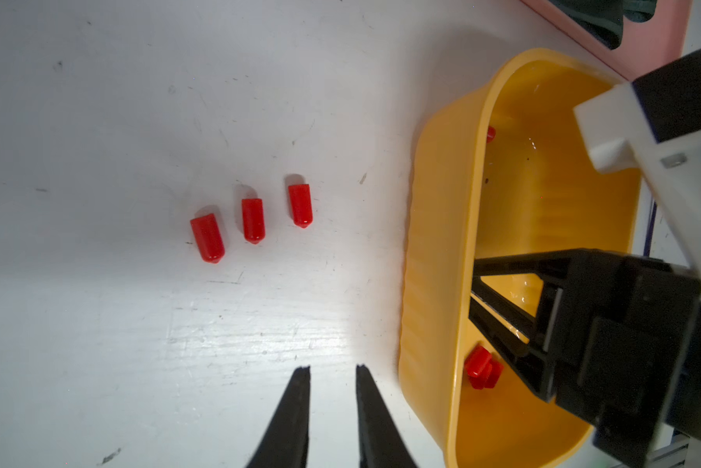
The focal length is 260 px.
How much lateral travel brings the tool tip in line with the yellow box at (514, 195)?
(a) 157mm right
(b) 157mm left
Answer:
(a) 157mm right
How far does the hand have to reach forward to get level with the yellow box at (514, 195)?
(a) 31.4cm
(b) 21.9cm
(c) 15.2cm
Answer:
(c) 15.2cm
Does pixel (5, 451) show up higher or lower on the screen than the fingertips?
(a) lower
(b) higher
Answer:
(a) lower
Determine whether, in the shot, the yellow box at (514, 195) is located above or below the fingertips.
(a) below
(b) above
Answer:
(b) above
